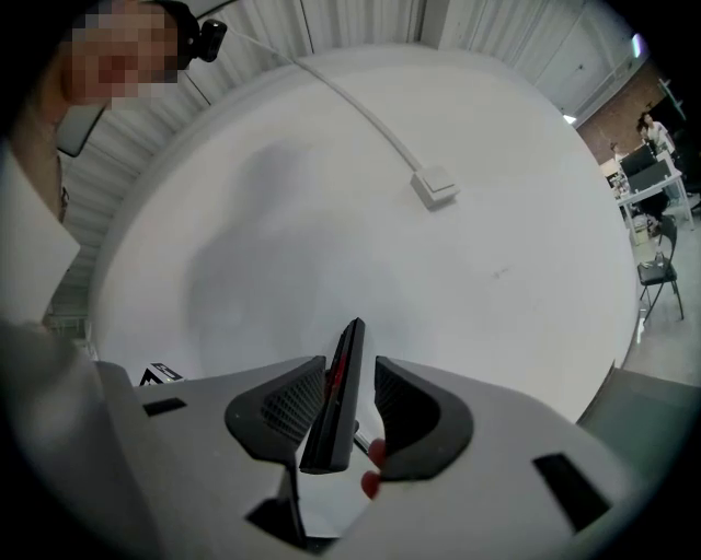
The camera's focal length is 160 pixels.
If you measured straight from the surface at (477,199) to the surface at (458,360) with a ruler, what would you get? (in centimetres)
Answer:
41.9 centimeters
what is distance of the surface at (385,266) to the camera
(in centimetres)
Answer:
36.4 centimeters
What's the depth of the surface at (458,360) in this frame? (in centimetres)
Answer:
32.9 centimeters
